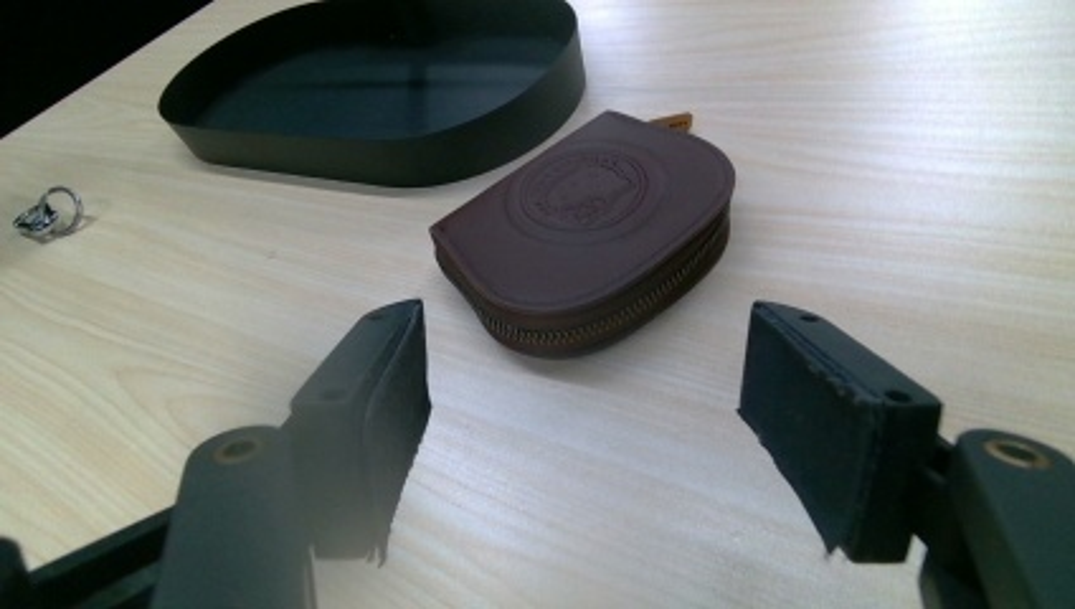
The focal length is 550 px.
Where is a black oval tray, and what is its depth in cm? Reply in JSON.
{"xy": [508, 120], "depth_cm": 26.0}
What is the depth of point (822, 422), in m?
0.08
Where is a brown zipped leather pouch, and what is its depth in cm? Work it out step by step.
Location: (597, 222)
Edges: (477, 315), (722, 152)
Apparent span = √((722 - 477)² + (315 - 152)²) = 294 px
True span ≈ 10.7 cm
Depth = focal length · true span / apparent span = 550 · 10.7 / 294 = 20.0 cm
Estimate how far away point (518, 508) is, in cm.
16.3
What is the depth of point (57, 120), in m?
0.47
